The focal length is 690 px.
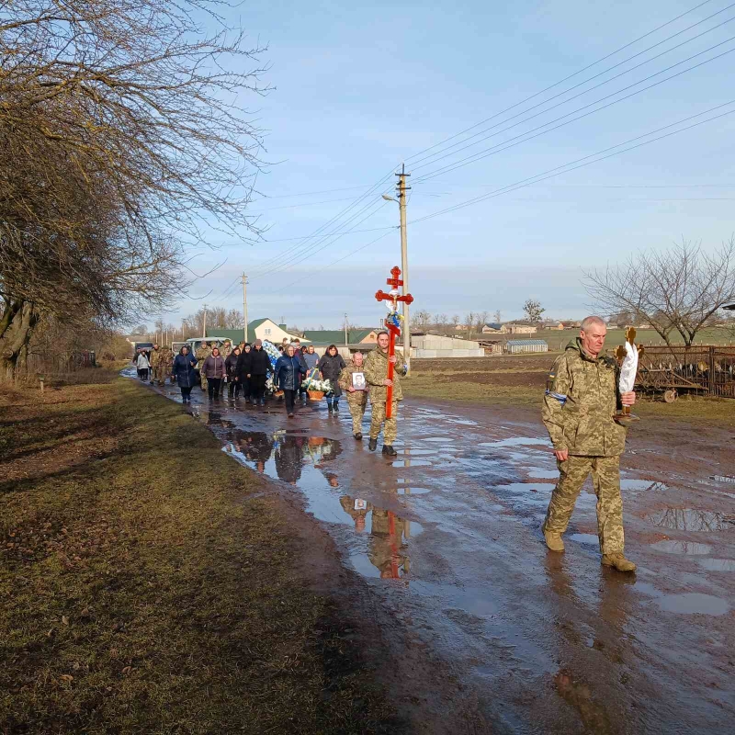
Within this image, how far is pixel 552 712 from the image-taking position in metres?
3.39

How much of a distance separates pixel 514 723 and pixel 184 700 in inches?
65.1

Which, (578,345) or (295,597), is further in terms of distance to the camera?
(578,345)

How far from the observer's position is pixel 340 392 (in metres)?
19.6

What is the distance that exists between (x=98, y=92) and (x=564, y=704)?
7355 millimetres

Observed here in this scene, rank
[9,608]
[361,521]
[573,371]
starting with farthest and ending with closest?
[361,521] > [573,371] > [9,608]

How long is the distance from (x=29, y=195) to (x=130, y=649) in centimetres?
595

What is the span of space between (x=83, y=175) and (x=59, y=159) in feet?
2.52

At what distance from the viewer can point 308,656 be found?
3.97 meters

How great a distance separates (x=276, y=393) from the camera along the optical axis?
81.6 ft

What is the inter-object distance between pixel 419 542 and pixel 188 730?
337cm

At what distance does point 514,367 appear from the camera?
5522 centimetres

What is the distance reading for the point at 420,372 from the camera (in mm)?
47250

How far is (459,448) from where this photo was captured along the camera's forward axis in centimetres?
1179

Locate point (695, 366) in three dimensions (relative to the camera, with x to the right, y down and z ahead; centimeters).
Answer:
(1045, -4, 2194)

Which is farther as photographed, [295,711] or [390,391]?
[390,391]

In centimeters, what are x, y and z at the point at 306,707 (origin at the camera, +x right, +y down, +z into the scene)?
(-30, 168, 341)

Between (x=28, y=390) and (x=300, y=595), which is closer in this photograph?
(x=300, y=595)

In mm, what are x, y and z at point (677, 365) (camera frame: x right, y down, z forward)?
(9966, -74, 22172)

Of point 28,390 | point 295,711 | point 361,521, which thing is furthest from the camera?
point 28,390

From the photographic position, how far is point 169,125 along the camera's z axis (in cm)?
779

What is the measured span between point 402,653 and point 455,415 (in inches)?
525

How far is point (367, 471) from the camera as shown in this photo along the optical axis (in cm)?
985
